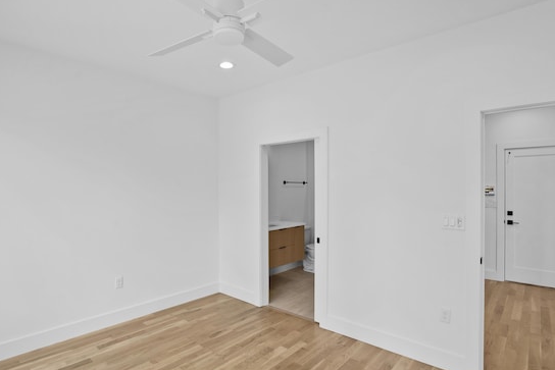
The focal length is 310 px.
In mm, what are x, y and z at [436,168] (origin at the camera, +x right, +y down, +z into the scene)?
(1310, -134, 2609)

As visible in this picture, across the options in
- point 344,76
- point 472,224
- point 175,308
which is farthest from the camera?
point 175,308

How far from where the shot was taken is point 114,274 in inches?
129

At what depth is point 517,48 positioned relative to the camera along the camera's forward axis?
7.50 ft

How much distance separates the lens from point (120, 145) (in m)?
3.33

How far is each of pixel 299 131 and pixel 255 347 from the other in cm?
227

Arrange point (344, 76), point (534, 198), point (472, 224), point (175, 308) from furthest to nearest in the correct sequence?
point (534, 198), point (175, 308), point (344, 76), point (472, 224)

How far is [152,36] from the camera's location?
98.8 inches

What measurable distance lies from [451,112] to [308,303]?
2.69 meters

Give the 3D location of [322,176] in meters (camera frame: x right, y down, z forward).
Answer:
(0.47, -0.08, 3.25)

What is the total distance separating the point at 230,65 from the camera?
315cm

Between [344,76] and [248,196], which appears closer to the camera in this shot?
[344,76]

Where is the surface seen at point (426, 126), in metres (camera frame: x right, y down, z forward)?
(1.26, -0.49, 2.66)

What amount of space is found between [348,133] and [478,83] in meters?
1.10

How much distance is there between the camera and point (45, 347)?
273 cm

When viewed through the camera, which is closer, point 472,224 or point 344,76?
point 472,224

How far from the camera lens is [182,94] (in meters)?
3.94

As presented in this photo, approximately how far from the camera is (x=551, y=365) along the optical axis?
2598 millimetres

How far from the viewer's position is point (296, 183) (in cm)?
603

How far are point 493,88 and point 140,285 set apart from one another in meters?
3.90

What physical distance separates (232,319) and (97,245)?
5.51ft

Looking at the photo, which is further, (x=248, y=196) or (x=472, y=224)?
(x=248, y=196)

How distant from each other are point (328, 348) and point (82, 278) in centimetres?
254
